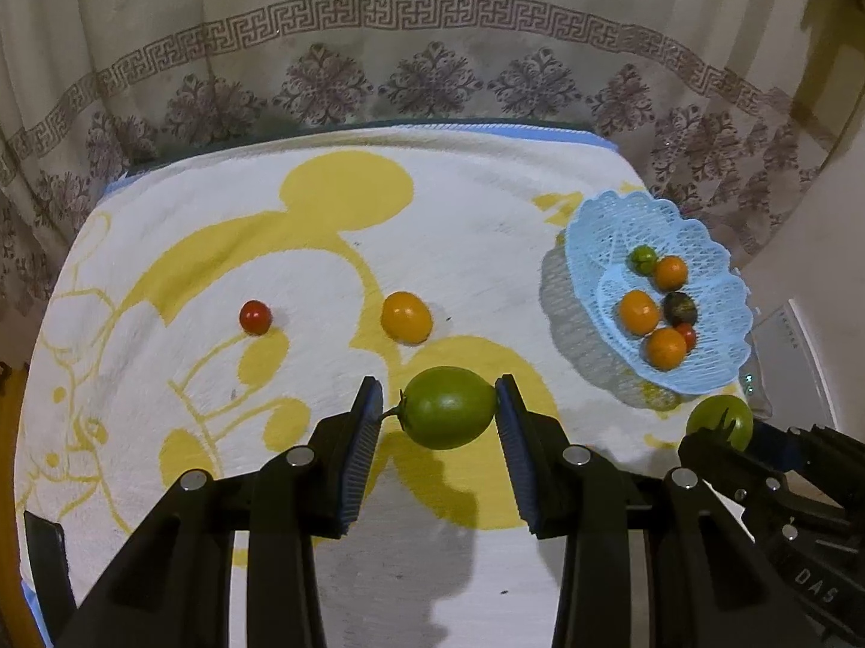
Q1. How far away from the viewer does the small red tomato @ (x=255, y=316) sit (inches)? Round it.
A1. roughly 11 in

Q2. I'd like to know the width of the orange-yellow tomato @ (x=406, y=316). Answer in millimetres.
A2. roughly 42 mm

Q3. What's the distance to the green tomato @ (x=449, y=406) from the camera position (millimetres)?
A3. roughly 108 mm

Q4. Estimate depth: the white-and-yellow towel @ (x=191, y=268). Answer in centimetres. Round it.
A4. roughly 31 cm

